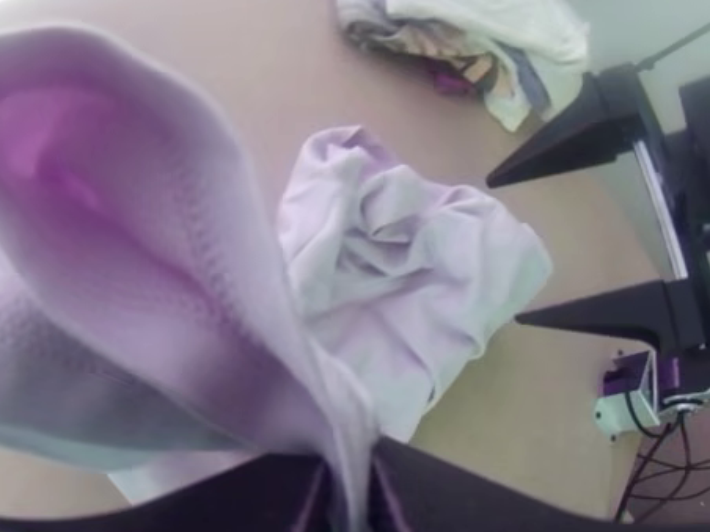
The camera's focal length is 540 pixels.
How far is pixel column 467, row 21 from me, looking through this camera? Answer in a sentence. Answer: The distance between the lens and pixel column 467, row 21 is 19.4 in.
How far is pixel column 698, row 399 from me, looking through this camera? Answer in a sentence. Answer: The distance between the lens and pixel column 698, row 399 is 17.6 in.
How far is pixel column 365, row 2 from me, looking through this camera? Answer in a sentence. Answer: The distance between the lens and pixel column 365, row 2 is 19.3 in.
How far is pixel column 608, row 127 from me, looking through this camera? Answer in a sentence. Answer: The distance between the lens and pixel column 608, row 127 is 9.9 in.
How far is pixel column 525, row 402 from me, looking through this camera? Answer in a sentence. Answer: The distance between the lens and pixel column 525, row 402 is 18.7 in.
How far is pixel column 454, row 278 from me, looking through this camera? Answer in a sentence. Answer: The distance between the lens and pixel column 454, row 278 is 15.5 in.
